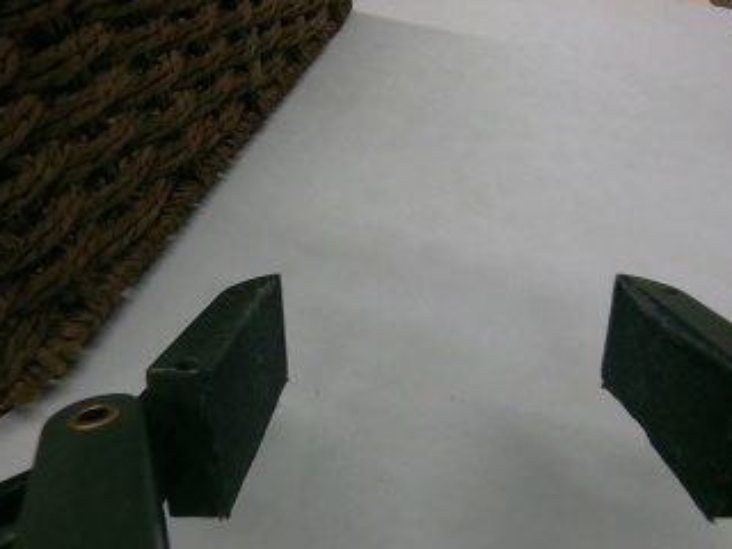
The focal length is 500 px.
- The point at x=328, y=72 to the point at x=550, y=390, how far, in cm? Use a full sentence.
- The distance of the point at x=328, y=72 from the point at x=550, y=390 is about 19.7 cm.
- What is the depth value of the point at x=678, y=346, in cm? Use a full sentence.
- The distance between the lens and the point at x=678, y=346 is 7.5 cm.
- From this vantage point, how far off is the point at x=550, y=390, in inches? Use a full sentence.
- The z-distance from the camera to the point at x=550, y=390 is 5.5 in.
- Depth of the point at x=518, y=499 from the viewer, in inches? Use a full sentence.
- The distance from the camera to the point at x=518, y=499 is 4.7 in.
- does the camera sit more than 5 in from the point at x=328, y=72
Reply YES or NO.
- YES
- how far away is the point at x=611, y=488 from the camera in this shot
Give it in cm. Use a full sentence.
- The point at x=611, y=488 is at a depth of 12.1 cm.
